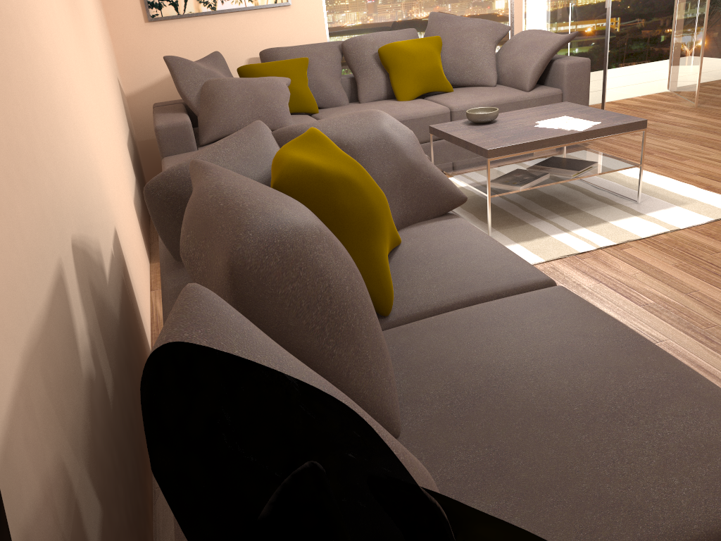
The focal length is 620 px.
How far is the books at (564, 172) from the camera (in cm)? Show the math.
Edge pixels: (528, 168), (590, 168)
Physical size ~ 41.1 cm
Apparent size = 590 - 528 = 62 px
Distance from the camera = focal length * physical size / apparent size = 620 * 41.1 / 62 = 411.0 cm
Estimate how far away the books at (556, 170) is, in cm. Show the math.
Edge pixels: (528, 168), (578, 174)
Physical size ~ 33.6 cm
Apparent size = sqrt((578 - 528)**2 + (174 - 168)**2) = 50 px
Distance from the camera = focal length * physical size / apparent size = 620 * 33.6 / 50 = 416.6 cm
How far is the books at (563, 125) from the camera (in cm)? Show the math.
Edge pixels: (536, 124), (600, 124)
Physical size ~ 40.8 cm
Apparent size = 600 - 536 = 64 px
Distance from the camera = focal length * physical size / apparent size = 620 * 40.8 / 64 = 395.2 cm
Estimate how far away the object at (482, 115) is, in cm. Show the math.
Edge pixels: (466, 114), (498, 114)
Physical size ~ 22.2 cm
Apparent size = 498 - 466 = 32 px
Distance from the camera = focal length * physical size / apparent size = 620 * 22.2 / 32 = 430.1 cm
